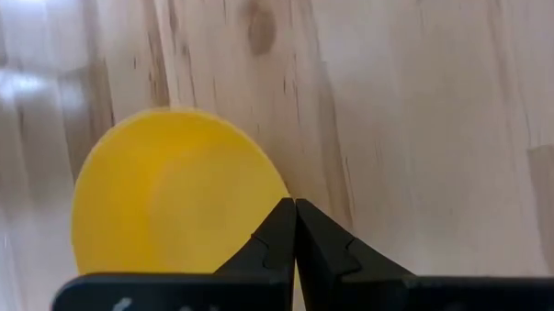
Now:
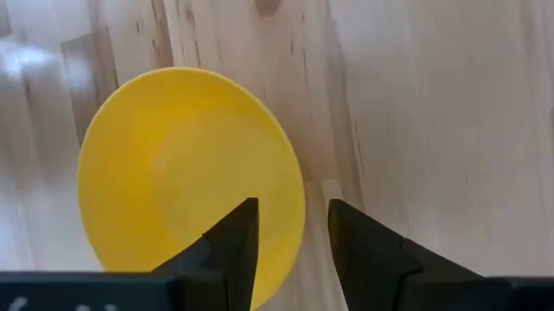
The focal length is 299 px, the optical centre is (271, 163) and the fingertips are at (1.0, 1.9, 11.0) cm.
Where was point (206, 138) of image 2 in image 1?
[200, 171]
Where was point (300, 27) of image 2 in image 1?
[292, 66]
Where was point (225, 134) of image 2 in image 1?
[219, 167]
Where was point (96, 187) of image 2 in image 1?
[90, 219]
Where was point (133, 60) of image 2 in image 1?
[129, 92]
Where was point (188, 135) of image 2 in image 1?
[183, 168]
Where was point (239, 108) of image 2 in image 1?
[233, 143]
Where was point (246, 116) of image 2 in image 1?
[240, 151]
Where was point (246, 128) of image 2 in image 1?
[240, 162]
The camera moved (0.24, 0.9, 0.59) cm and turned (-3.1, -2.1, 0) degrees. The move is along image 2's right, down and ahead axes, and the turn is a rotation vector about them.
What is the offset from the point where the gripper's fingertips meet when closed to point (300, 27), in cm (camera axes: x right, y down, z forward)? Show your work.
Same point in image 1: (292, 66)
Lens distortion: small
With the camera's turn undone = (292, 66) rotated by (3.1, 2.1, 0) degrees = (304, 47)
Shift in y = 47 - 27 = 20 px
Pixels from centre = 47 - 163 = -116 px
Depth = (focal length * move down - pixels from centre * move ahead) / shift = (299 * 0.9 - (-116) * 0.59) / 20 = (269.1 - (-68.44)) / 20 = 337.54 / 20 = 16.9 cm
Right of the camera = (x - centre x) * depth / focal length = (300 - 271) * 16.9 / 299 = 1.6 cm
Down from the camera = (y - centre y) * depth / focal length = (27 - 163) * 16.9 / 299 = -7.7 cm
Offset = (right, down, depth) - fingertips = (1.6, -7.7, 16.9) - (1.0, 1.9, 11.0) = (0.6, -9.6, 5.9) cm
Between the fingers? no
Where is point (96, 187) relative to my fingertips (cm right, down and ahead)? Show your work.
Same point in image 1: (90, 219)
Lens distortion: small, but the parallax is too slight for a reliable depth
Estimated depth ≈ 16.1 cm
Right of the camera = (x - centre x) * depth / focal length = (96 - 271) * 16.1 / 299 = -9.4 cm
Down from the camera = (y - centre y) * depth / focal length = (187 - 163) * 16.1 / 299 = 1.3 cm
Offset = (right, down, depth) - fingertips = (-9.4, 1.3, 16.1) - (1.0, 1.9, 11.0) = (-10.4, -0.6, 5.1) cm
Between the fingers? no
